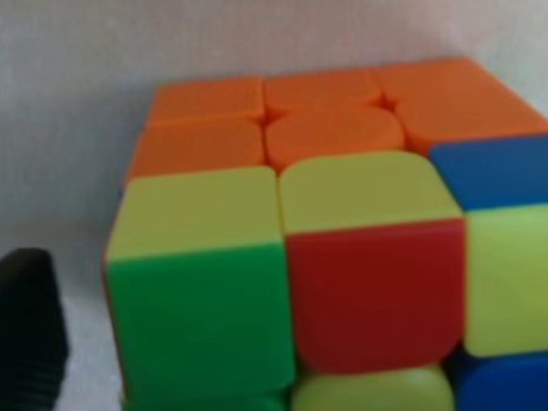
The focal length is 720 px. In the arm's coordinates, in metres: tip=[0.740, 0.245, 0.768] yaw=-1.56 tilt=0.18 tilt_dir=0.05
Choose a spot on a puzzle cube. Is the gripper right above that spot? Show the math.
Puzzle cube: at (361, 256)
Going straight down, the gripper lands at: (327, 295)
Offset right in the picture ≈ 0.003 m
Offset up in the picture ≈ 0.022 m
Picture right, in the arm's axes = (cos(yaw), sin(yaw)) = (cos(-1.56), sin(-1.56)) = (0.011, -1.000)
Picture up, in the arm's axes = (-sin(yaw), cos(yaw)) = (1.000, 0.011)
Move = offset right × picture right + offset up × picture up = 0.003 × (0.011, -1.000) + 0.022 × (1.000, 0.011) = (0.022, -0.003) m
Target = tip + move = (0.740, 0.245) + (0.022, -0.003) = (0.762, 0.242) m
Distance to move = √(0.022² + (-0.003)²) = 0.022 m
Lined up (within 0.02 m)? 0.022 ≥ 0.02, so no
